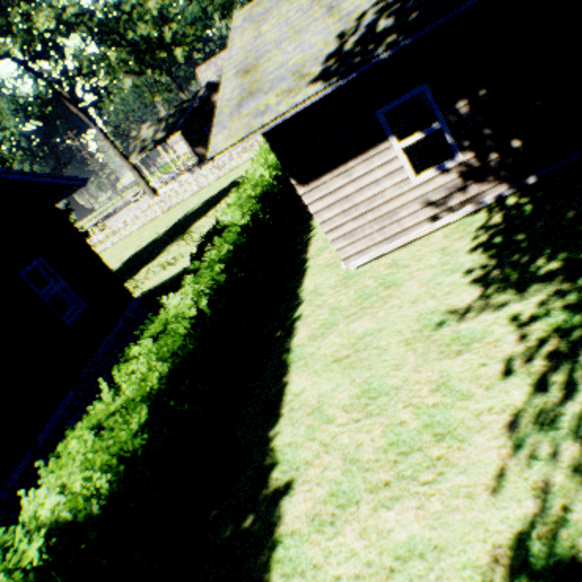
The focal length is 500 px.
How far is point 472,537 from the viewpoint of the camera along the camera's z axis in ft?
14.6

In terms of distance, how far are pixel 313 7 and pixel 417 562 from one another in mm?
10058

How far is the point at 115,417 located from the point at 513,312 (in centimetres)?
552

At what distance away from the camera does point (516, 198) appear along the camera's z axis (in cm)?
907

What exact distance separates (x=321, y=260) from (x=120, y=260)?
76.2ft

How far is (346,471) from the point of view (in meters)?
6.07

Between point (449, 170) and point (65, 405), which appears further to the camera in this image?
point (65, 405)

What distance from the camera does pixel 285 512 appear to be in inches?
242

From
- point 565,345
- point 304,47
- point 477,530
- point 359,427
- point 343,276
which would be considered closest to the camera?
point 477,530

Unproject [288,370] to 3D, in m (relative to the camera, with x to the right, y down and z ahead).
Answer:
(0.00, 1.38, 8.88)

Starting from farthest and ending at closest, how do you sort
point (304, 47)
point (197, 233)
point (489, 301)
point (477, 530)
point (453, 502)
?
point (197, 233) → point (304, 47) → point (489, 301) → point (453, 502) → point (477, 530)

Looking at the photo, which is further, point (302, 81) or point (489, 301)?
point (302, 81)

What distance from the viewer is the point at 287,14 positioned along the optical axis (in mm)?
10880

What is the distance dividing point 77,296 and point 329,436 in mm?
8759

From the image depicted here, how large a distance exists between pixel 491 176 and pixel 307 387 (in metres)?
5.26

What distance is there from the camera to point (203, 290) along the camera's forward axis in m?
9.53

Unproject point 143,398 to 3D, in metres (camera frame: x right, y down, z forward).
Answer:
(-1.93, 1.43, 7.01)

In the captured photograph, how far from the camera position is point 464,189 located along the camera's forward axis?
9.42 m

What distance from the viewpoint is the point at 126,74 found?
7041 cm

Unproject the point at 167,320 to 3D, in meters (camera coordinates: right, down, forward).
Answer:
(-2.27, 0.53, 9.78)

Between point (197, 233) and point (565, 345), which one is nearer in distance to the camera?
point (565, 345)

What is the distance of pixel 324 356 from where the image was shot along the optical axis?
8537 millimetres

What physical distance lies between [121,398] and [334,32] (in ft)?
23.0
